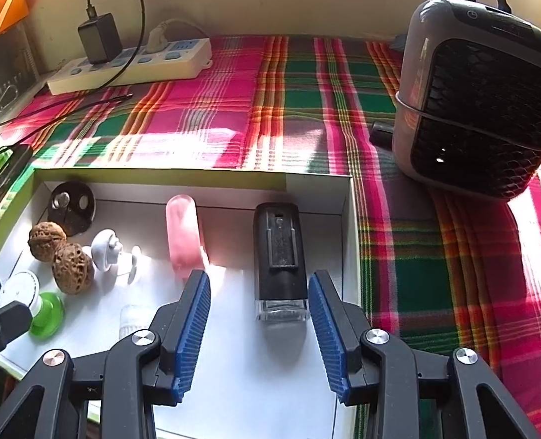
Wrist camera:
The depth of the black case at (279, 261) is 153 mm.
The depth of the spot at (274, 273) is 150 mm.
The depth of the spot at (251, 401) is 131 mm.
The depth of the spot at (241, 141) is 247 mm.
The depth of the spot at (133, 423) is 49 mm.
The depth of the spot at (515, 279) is 157 mm.
